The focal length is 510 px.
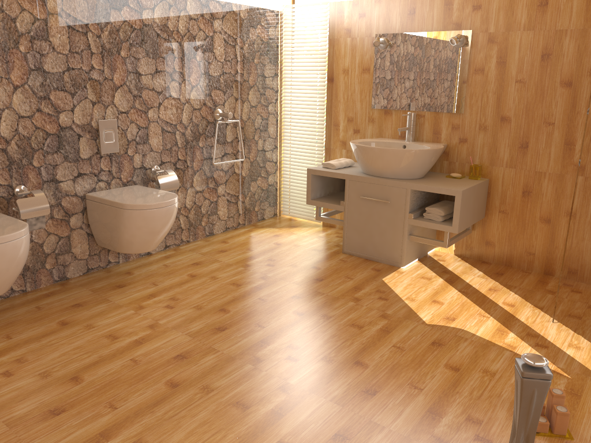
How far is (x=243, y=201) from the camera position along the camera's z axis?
4.16 m

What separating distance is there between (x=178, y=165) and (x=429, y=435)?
2464 millimetres

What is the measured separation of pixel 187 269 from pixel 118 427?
1.54 m

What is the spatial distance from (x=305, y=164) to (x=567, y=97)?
6.61 ft

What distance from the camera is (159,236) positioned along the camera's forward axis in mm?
2984

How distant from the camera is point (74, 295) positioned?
286 centimetres

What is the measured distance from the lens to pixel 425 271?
332cm

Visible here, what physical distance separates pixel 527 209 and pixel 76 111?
2.82m

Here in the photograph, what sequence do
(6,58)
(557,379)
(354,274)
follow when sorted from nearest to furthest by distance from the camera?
(557,379) → (6,58) → (354,274)

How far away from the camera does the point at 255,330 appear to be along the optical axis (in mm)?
2497

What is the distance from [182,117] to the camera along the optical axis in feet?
11.5

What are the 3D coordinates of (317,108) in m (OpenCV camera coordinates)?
(0.19, -0.95, 4.29)

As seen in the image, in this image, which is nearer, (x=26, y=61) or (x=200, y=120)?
(x=26, y=61)

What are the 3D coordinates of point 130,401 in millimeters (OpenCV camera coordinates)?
(-626, 681, 1939)

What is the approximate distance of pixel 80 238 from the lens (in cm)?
307

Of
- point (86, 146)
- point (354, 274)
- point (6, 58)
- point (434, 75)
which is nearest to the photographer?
point (6, 58)

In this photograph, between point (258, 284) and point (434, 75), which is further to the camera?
point (434, 75)

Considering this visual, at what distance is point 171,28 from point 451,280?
7.88 ft

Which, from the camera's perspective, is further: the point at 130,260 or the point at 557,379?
the point at 130,260

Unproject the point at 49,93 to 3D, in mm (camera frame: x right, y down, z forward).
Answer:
(-1330, -691, 2766)

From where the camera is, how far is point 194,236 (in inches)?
150

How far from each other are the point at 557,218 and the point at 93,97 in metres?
2.90

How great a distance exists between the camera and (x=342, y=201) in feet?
11.7
